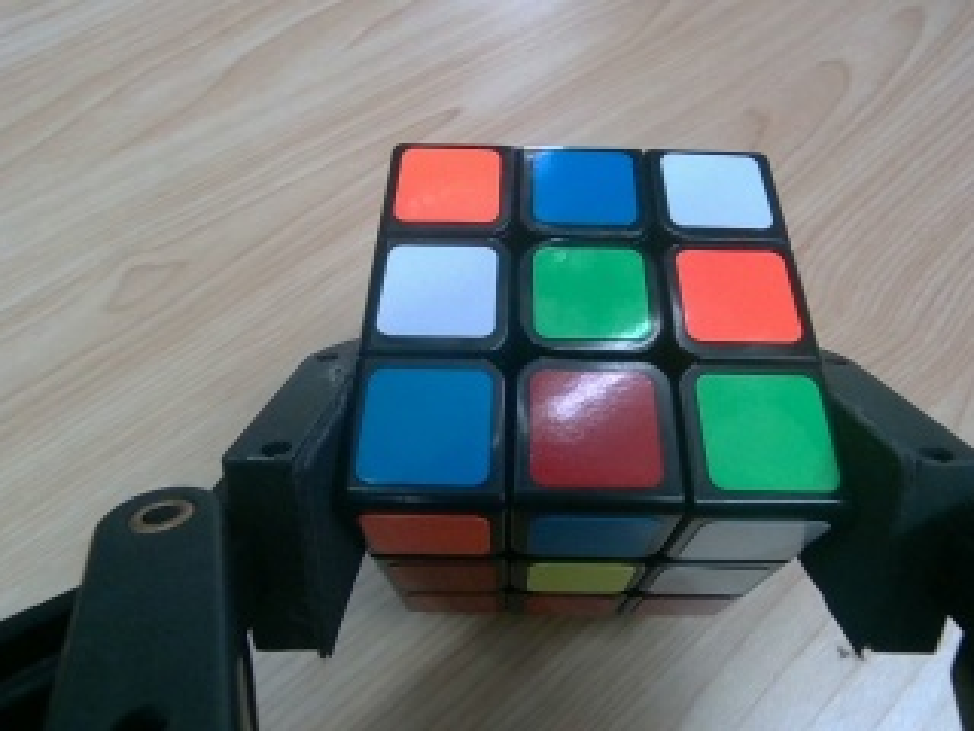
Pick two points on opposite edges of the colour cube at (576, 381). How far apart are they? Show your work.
Real size ≈ 5.8 cm
Endpoints: (359, 376), (822, 387)
Size in the image = sqrt((822 - 359)^2 + (387 - 376)^2) = 463 px
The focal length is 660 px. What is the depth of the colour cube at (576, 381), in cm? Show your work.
Distance = focal length * real size / size in the image = 660 * 5.8 / 463 = 8.3 cm
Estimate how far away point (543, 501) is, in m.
0.075
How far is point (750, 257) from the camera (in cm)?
9.1
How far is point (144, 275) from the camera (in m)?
0.169
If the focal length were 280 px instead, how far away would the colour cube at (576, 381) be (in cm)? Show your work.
Distance = focal length * real size / size in the image = 280 * 5.8 / 463 = 3.5 cm
